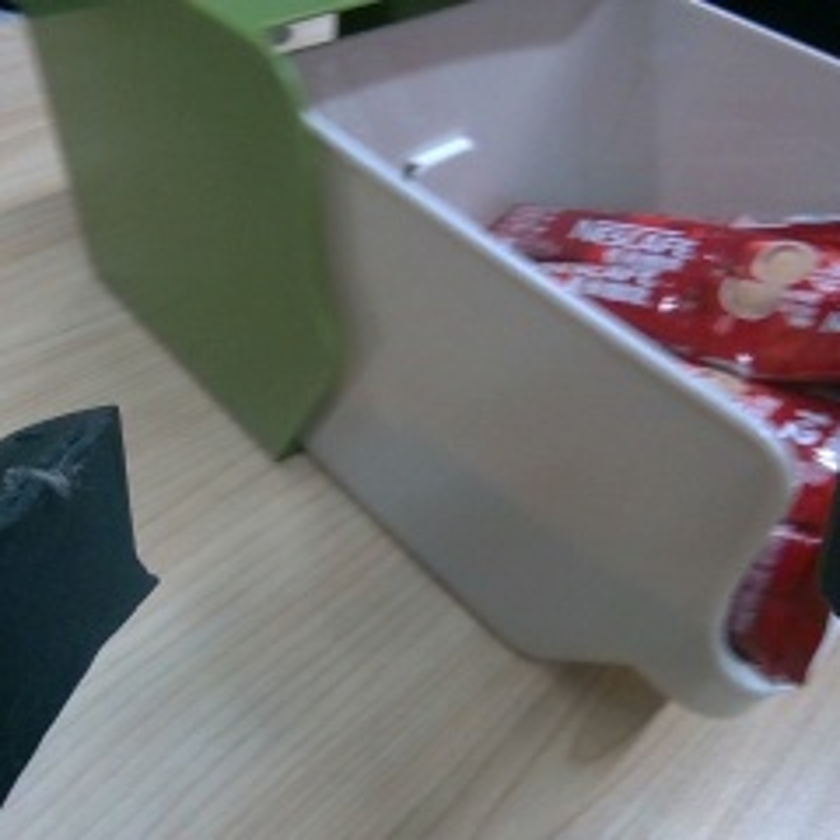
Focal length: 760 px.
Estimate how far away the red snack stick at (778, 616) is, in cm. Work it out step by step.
Physical size ~ 2.6 cm
Endpoints: (754, 666), (818, 538)
Apparent size = sqrt((818 - 754)**2 + (666 - 538)**2) = 143 px
Depth = focal length * physical size / apparent size = 760 * 2.6 / 143 = 13.8 cm
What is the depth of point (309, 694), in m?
0.19
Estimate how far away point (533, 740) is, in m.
0.19
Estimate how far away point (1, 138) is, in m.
0.35
